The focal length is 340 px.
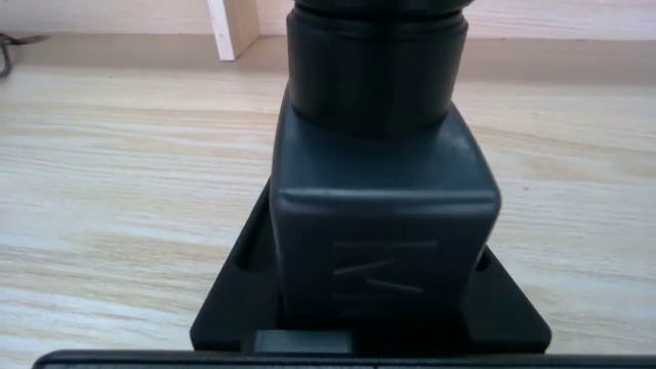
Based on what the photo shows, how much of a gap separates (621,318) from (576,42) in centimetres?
33.3

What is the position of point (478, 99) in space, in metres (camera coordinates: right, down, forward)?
(0.126, -0.072, 0.279)

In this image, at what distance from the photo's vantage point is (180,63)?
1.202ft

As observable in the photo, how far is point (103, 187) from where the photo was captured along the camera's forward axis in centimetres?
21.3

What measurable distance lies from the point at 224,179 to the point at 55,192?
0.11 meters

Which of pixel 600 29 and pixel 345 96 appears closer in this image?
pixel 345 96

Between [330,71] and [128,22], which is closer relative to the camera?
[330,71]

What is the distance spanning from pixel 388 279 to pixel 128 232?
170mm

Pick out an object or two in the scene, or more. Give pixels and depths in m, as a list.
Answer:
- bottle (380, 206): 0.054 m

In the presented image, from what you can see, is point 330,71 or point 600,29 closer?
point 330,71

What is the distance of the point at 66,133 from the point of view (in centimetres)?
26.8

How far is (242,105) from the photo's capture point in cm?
28.9

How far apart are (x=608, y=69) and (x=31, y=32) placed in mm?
714

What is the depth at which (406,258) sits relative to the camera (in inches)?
2.38

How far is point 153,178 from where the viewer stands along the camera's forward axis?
0.22 m

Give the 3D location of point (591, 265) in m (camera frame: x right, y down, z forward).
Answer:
(0.123, 0.037, 0.156)

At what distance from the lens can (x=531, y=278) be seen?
0.499 feet

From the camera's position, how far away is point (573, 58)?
0.33 metres
